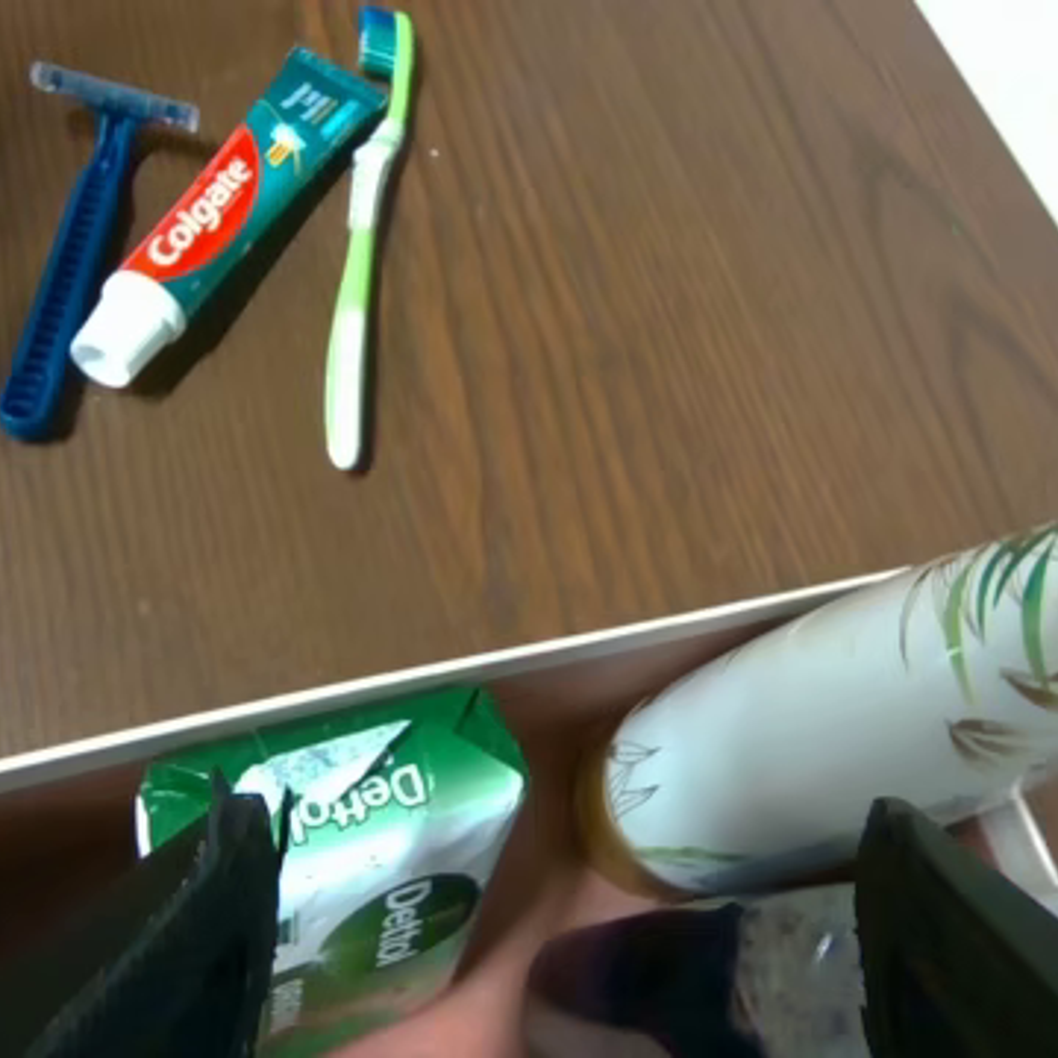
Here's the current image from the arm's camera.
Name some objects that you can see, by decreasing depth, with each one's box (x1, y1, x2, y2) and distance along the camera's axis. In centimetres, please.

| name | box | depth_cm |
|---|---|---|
| green toothbrush | [323, 6, 417, 470] | 30.1 |
| toothpaste tube | [71, 47, 385, 388] | 29.7 |
| green soap box | [135, 688, 526, 1055] | 14.1 |

